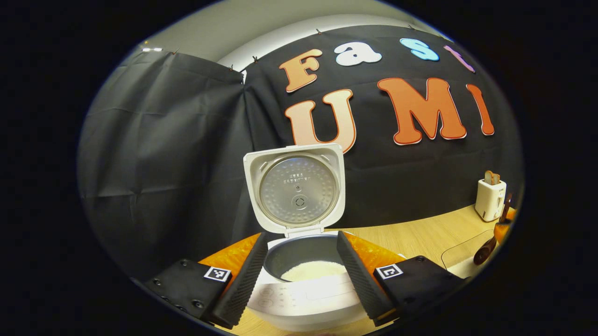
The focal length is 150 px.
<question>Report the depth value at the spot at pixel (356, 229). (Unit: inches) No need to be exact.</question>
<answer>The spot at pixel (356, 229) sits about 24 inches away.</answer>
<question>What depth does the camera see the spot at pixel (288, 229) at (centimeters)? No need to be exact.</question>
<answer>I'd estimate 37 centimeters.</answer>
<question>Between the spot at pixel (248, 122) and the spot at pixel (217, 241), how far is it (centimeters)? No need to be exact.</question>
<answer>About 81 centimeters.</answer>
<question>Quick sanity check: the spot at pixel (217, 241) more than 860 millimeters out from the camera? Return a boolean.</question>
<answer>false</answer>
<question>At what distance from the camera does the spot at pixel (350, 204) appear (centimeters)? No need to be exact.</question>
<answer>It's 61 centimeters away.</answer>
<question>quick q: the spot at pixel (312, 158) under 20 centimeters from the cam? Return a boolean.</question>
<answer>false</answer>
